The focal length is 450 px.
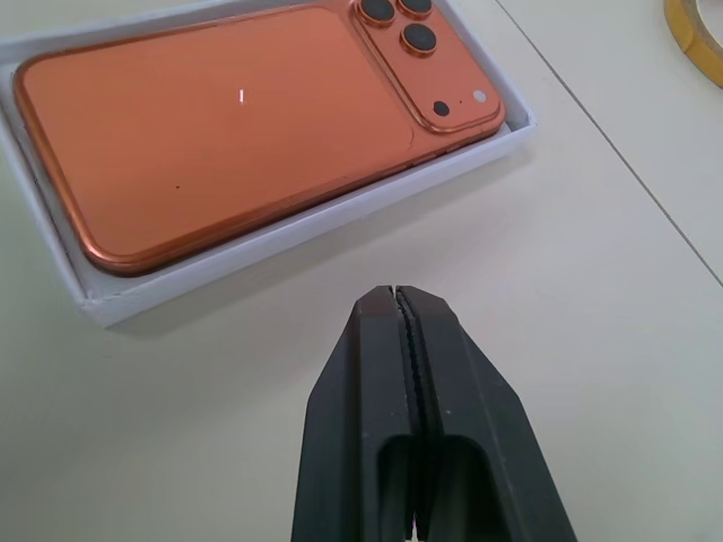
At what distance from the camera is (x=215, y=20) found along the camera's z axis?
168 mm

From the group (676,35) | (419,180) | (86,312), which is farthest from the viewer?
(676,35)

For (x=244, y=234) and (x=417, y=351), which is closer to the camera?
(x=417, y=351)

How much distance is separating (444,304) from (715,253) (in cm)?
22.2

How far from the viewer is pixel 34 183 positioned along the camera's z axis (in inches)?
5.29

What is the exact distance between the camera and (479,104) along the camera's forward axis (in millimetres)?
189

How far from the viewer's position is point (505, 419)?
0.062 m

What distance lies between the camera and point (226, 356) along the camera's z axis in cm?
14.3

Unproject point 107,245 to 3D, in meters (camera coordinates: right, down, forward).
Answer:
(-0.071, -0.007, 0.126)

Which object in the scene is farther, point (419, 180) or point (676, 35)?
point (676, 35)

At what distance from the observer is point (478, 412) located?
0.200 ft

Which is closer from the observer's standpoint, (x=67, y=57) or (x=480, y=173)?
(x=67, y=57)

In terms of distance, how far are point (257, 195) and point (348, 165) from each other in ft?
0.117

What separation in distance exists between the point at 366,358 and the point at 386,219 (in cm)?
11.6

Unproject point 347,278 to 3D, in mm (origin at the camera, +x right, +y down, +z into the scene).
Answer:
(-3, 3, 163)

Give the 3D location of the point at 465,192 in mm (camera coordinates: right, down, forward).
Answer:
(48, -34, 195)

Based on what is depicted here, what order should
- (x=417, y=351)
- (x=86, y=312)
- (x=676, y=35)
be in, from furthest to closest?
(x=676, y=35)
(x=86, y=312)
(x=417, y=351)

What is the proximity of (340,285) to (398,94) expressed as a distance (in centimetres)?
8.2

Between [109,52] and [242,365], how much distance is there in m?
0.113

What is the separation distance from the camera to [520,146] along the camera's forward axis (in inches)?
8.48

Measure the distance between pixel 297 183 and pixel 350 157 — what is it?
0.93 inches

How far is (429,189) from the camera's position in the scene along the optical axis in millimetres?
190

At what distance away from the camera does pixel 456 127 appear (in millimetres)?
181
